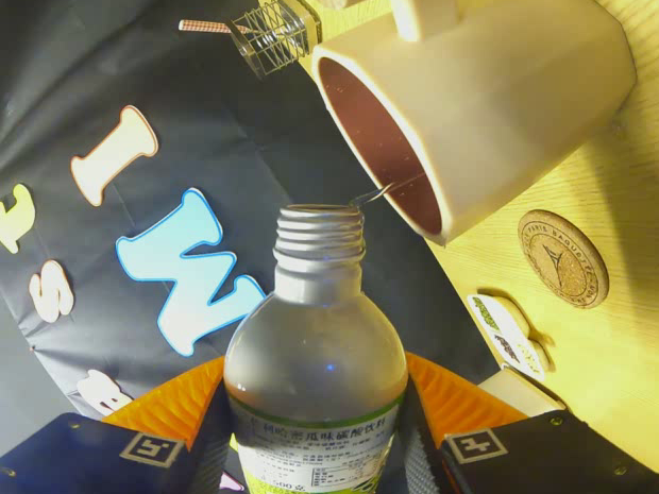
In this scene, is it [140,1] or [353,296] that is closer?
[353,296]

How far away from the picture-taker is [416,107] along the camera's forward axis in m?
0.066

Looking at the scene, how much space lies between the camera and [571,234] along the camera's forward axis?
7.20 inches

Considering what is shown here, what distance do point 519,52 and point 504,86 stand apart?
1.4 centimetres

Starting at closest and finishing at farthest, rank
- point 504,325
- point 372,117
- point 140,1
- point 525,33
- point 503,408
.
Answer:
point 525,33, point 503,408, point 372,117, point 504,325, point 140,1

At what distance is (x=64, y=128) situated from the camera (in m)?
0.711

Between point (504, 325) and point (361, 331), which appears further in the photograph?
point (504, 325)

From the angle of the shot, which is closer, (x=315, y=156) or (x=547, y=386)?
(x=547, y=386)

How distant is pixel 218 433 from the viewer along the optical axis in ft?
0.322

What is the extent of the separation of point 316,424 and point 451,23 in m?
0.131

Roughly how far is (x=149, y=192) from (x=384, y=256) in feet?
1.775

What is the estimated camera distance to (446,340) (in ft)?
2.266

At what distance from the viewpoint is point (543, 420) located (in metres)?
0.073

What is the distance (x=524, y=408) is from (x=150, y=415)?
0.493 m

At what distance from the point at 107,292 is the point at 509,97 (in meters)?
0.929

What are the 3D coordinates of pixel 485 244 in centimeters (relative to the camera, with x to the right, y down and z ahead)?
(16.5, 0.0, 34.5)

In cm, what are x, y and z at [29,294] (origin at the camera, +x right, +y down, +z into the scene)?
(-95.8, 20.9, 80.4)

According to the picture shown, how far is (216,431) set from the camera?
0.097 metres

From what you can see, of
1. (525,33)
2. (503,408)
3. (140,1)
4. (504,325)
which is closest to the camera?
(525,33)

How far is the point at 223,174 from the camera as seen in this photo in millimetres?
687

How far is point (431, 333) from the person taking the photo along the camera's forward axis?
691 millimetres

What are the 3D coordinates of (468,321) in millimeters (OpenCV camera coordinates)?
(291, 184, 680)

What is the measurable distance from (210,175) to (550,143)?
702 millimetres
